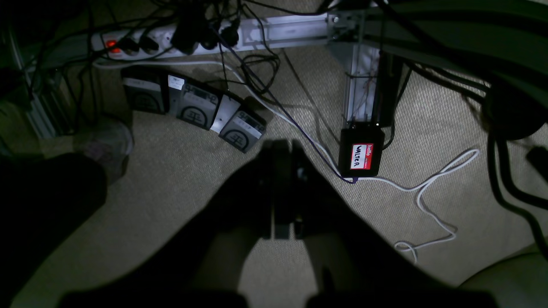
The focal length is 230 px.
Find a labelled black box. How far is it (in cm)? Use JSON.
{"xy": [361, 155], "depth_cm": 57.5}
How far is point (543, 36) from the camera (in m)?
0.140
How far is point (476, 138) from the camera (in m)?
0.661
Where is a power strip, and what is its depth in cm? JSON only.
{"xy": [141, 43], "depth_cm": 46.6}
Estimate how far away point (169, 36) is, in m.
0.456
